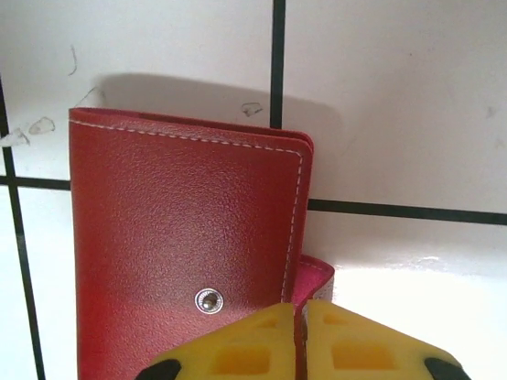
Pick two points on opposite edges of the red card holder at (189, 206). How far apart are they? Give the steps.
Physical size: about 7.1 cm
Edge pixels: (76, 257), (300, 249)
Size in the image = sqrt((300 - 76)^2 + (257 - 249)^2) = 224 px
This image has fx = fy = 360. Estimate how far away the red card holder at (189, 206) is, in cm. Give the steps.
Depth = focal length * physical size / size in the image = 360 * 7.1 / 224 = 11.4 cm
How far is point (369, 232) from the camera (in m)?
0.119
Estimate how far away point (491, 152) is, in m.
0.108
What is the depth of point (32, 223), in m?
0.137
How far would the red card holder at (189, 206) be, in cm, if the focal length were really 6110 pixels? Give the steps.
Depth = focal length * physical size / size in the image = 6110 * 7.1 / 224 = 193.7 cm
